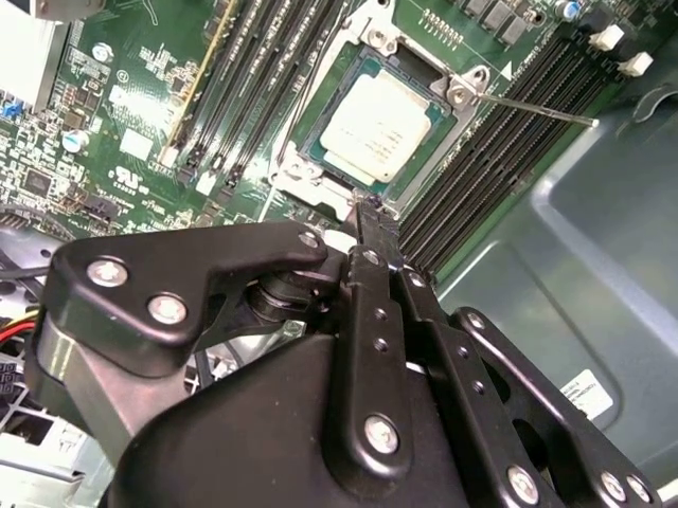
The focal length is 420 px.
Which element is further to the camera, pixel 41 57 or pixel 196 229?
pixel 41 57

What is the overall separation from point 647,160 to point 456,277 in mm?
110

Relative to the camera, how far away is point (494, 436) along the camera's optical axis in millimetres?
75

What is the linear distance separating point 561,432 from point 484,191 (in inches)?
5.85

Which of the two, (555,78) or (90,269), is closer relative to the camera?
(90,269)

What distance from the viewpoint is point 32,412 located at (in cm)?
21.7

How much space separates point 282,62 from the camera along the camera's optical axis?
0.611ft

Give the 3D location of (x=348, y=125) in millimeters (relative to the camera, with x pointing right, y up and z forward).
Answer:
(5, 59, 197)

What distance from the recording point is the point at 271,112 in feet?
0.647

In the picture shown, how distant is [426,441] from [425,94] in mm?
162

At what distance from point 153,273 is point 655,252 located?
6.83 inches

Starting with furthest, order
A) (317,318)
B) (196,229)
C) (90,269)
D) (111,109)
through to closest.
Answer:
(111,109)
(317,318)
(196,229)
(90,269)

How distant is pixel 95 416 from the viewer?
2.55 inches

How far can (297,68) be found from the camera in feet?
0.615

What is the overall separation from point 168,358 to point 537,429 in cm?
8.8

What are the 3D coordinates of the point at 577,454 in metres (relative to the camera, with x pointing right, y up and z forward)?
(0.052, -0.044, 0.090)

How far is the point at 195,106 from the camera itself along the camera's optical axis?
0.637 ft

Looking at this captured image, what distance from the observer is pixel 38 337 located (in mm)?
72

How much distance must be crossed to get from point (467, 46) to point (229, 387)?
18.2 cm

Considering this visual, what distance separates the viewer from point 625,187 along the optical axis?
0.181 metres

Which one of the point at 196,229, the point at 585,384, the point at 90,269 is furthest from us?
the point at 585,384

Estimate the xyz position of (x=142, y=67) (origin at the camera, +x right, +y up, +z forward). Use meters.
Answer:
(-0.087, 0.082, 0.186)

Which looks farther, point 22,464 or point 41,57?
point 22,464
